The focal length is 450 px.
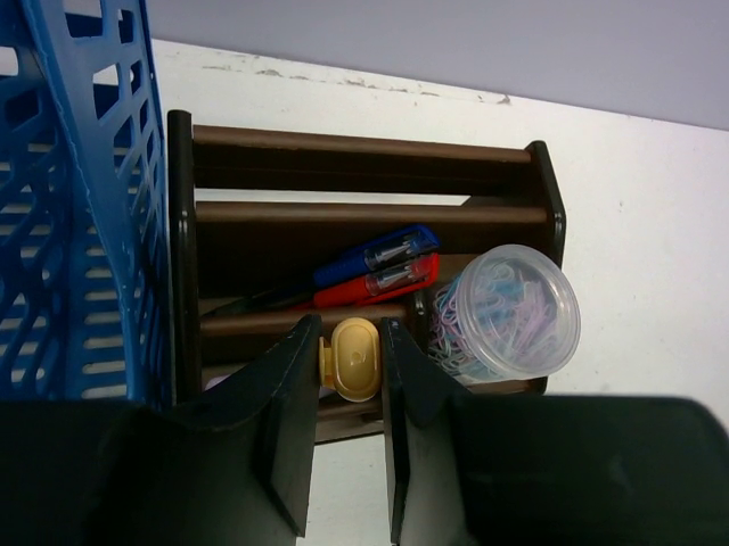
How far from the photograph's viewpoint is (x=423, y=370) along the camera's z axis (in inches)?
3.81

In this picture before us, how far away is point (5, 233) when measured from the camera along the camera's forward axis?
0.629 ft

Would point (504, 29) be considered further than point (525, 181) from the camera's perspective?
Yes

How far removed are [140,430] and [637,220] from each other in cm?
50.8

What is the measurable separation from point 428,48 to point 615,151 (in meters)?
0.24

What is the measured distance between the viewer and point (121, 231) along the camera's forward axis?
142mm

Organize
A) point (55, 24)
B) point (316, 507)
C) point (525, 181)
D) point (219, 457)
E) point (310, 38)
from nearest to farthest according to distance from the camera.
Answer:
point (219, 457) < point (55, 24) < point (525, 181) < point (316, 507) < point (310, 38)

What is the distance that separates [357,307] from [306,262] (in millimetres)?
35

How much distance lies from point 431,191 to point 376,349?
0.14 meters

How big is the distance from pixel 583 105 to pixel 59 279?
1.640 feet

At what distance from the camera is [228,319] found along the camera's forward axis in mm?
184

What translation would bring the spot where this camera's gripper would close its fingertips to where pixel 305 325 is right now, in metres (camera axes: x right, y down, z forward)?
(-0.013, -0.002, -0.016)

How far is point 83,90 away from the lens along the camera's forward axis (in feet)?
0.32

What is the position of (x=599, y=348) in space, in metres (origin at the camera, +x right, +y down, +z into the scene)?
(0.199, 0.060, 0.379)

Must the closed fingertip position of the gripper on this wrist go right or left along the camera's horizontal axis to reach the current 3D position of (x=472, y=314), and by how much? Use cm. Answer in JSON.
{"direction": "right", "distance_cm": 5.0}

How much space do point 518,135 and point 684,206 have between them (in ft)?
0.70

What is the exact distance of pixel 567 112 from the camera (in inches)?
18.38

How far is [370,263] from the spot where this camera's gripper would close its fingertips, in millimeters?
64

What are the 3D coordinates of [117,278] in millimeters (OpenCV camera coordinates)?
(-76, 0, 135)

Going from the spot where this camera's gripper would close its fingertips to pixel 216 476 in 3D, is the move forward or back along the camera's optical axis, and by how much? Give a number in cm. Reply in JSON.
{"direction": "back", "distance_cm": 9.6}

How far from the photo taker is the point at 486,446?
3.3 centimetres

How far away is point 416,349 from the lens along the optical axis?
0.11 m

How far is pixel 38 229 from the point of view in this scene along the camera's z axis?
220 mm

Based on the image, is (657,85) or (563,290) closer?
(563,290)

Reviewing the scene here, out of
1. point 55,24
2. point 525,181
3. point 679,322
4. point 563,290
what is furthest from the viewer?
point 679,322

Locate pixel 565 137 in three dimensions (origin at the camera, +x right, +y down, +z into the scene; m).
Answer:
(0.203, -0.145, 0.453)

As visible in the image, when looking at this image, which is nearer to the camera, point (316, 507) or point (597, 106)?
point (316, 507)
